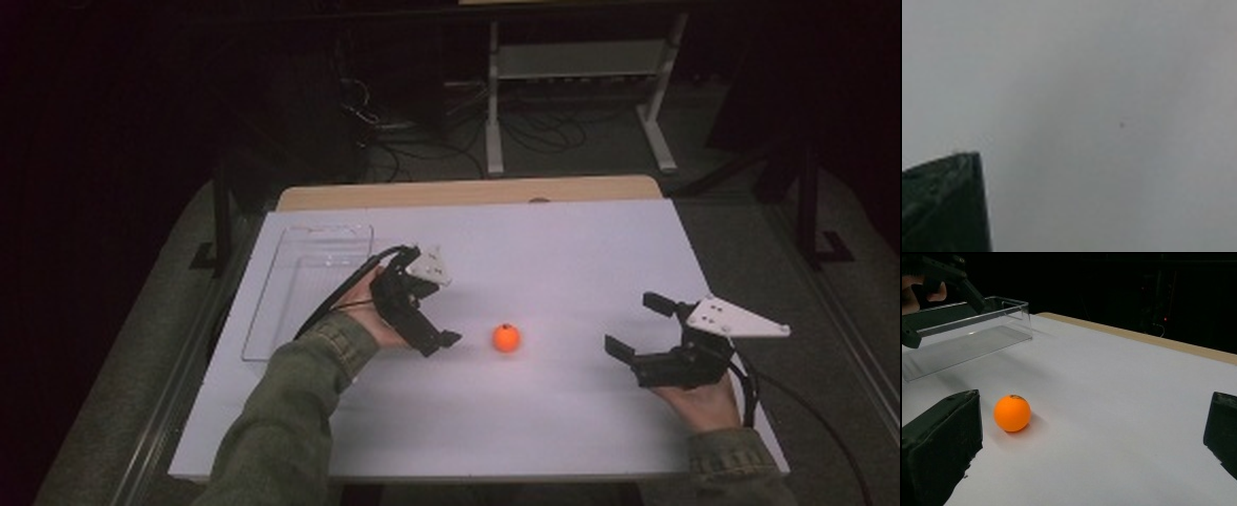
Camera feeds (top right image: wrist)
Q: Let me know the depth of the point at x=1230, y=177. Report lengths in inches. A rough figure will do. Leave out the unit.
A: 8
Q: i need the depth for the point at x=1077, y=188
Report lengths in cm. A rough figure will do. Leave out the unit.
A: 22
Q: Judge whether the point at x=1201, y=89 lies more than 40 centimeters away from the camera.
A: No.
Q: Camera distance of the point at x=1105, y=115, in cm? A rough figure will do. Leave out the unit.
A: 22
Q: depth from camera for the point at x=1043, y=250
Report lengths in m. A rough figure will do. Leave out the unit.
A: 0.21
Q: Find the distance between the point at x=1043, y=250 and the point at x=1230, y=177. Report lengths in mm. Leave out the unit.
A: 73
